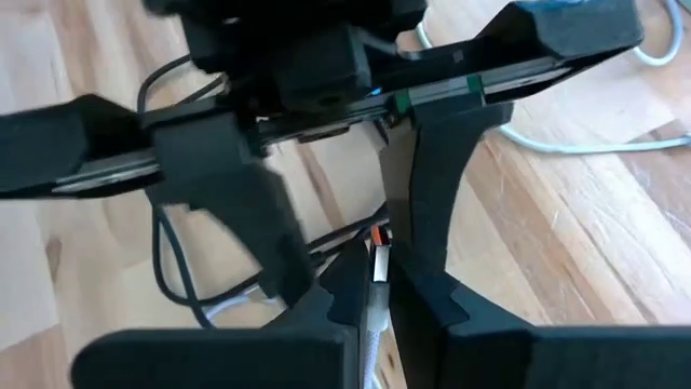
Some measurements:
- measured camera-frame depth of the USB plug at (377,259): 0.097 m
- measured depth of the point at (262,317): 0.205 m
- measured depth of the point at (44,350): 0.212 m
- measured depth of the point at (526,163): 0.214 m
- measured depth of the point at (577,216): 0.203 m
